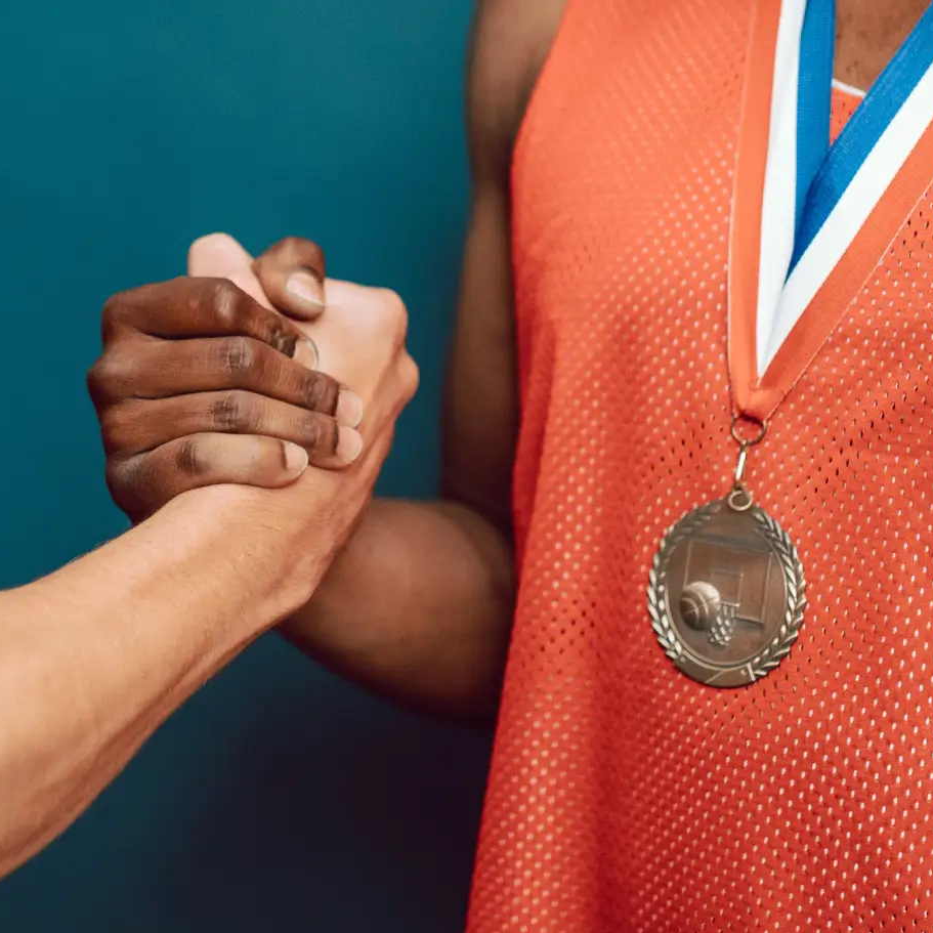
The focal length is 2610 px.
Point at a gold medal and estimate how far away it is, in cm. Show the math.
Pixel: (727, 587)
Opposite edges: (719, 687), (740, 423)
Apparent size = √((740 - 719)² + (687 - 423)²) = 265 px
Real size ≈ 8.7 cm
Depth = focal length × real size / apparent size = 2610 × 8.7 / 265 = 85.7 cm
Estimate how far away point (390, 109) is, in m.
1.120
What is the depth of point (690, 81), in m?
0.915
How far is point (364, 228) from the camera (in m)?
1.131
